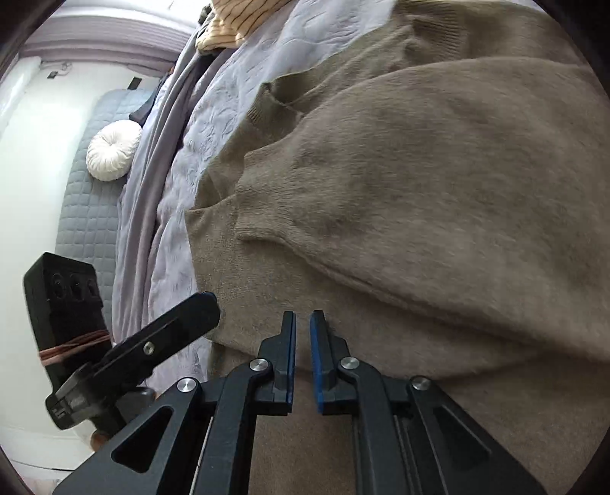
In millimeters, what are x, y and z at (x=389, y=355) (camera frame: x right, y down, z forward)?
(43, 45, 100)

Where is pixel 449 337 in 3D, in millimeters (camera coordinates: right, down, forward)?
(66, 34, 85)

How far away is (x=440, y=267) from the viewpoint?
8.4 cm

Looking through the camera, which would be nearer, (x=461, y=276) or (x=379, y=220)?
(x=461, y=276)

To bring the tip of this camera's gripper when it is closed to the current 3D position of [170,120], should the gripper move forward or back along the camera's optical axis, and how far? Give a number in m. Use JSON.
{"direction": "forward", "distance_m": 0.291}

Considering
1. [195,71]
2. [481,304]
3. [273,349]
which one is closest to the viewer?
[481,304]

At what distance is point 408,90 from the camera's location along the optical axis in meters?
0.094

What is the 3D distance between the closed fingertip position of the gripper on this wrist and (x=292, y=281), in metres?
0.028

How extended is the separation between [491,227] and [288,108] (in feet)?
0.571

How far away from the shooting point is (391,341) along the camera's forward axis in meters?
0.101

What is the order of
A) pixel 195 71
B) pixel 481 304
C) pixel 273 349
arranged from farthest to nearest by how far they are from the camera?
1. pixel 195 71
2. pixel 273 349
3. pixel 481 304

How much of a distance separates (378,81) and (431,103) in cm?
3.7

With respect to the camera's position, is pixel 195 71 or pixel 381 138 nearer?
pixel 381 138

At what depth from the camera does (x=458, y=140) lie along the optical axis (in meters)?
0.083

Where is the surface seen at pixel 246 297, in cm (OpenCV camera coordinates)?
(-3.8, 2.7, 16.4)

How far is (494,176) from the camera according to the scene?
0.073 metres

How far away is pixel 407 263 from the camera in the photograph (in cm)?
9.3

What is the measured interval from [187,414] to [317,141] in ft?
0.483

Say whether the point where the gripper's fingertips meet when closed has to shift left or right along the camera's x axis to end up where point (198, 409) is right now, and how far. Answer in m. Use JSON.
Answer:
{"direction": "left", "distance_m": 0.035}

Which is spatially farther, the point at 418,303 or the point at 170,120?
the point at 170,120

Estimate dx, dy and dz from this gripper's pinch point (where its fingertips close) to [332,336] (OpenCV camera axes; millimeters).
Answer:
(14, -1, -26)

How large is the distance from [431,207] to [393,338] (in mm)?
63

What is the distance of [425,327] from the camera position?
9.3cm

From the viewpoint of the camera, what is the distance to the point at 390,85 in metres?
0.100

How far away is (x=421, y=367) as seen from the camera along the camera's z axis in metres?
0.088

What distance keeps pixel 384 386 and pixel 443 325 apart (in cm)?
4.3
